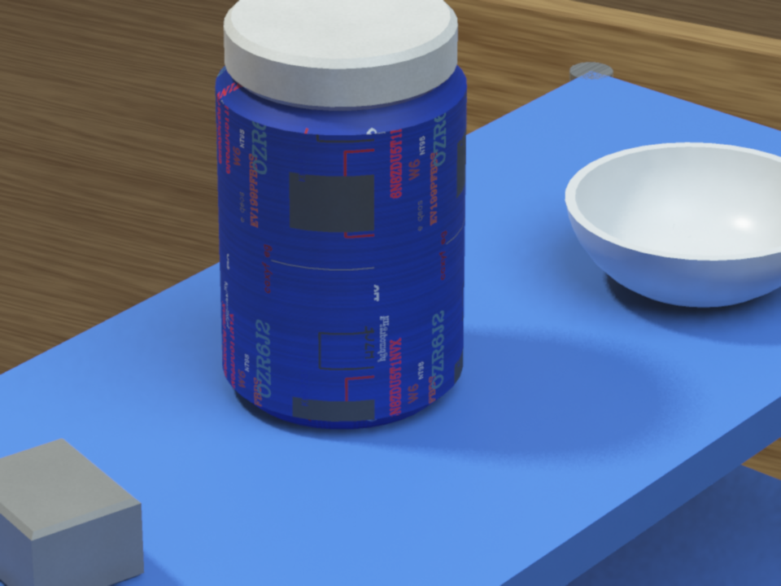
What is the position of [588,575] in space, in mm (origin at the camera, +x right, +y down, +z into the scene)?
(66, 94, 1089)

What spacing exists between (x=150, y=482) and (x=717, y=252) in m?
0.211

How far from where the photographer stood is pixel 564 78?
5.193ft

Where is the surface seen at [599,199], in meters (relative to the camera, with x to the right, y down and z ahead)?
(0.064, -0.029, 1.001)

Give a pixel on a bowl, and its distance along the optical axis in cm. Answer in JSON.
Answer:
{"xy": [682, 220], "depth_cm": 101.2}

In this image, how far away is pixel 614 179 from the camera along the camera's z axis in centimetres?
100.6

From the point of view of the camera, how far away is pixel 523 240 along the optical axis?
1015 millimetres

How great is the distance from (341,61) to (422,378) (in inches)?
3.95

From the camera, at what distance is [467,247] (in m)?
1.011

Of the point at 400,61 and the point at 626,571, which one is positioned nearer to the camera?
the point at 400,61

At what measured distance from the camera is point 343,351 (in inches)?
35.11

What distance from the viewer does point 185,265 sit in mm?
3628

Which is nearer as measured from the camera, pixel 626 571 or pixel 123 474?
pixel 123 474

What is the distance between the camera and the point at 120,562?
0.835m

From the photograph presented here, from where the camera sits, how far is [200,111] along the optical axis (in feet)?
13.126

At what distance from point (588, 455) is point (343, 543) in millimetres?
81

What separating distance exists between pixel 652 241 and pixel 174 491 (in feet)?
0.656

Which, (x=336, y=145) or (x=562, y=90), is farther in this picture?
(x=562, y=90)
